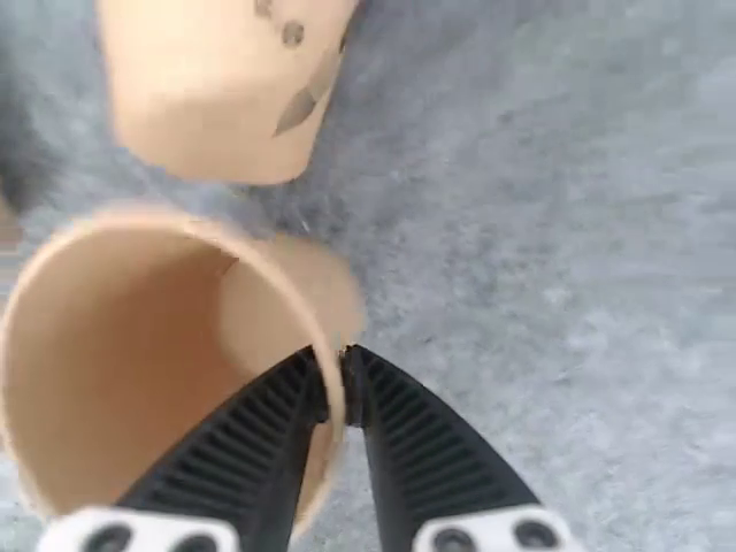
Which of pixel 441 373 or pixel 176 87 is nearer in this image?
pixel 176 87

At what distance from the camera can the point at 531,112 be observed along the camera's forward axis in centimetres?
17.4

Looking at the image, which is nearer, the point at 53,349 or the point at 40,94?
the point at 53,349

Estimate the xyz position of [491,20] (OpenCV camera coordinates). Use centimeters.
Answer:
(3.5, -8.0, 16.2)

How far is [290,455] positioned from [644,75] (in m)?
0.159

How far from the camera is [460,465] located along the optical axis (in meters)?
0.092

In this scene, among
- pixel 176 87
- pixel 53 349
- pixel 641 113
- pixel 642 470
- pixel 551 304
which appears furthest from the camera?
pixel 642 470

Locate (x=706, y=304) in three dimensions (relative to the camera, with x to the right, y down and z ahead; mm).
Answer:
(127, 11, 203)

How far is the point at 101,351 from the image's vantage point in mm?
155

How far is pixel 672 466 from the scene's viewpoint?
0.237 metres

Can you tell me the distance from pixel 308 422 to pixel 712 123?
0.538 feet

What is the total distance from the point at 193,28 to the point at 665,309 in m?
0.190

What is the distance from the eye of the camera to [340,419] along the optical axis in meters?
0.121

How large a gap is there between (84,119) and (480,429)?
0.197 m

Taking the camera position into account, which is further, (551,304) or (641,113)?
(551,304)

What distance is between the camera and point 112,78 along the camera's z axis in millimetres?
127

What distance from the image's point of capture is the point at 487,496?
0.086 metres

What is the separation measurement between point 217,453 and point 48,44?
5.97 inches

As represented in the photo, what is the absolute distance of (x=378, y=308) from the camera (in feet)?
0.674

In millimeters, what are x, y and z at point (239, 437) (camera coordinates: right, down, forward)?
(-26, 30, 96)

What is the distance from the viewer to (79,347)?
5.83 inches

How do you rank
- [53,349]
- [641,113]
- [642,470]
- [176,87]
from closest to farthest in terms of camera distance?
[176,87], [53,349], [641,113], [642,470]
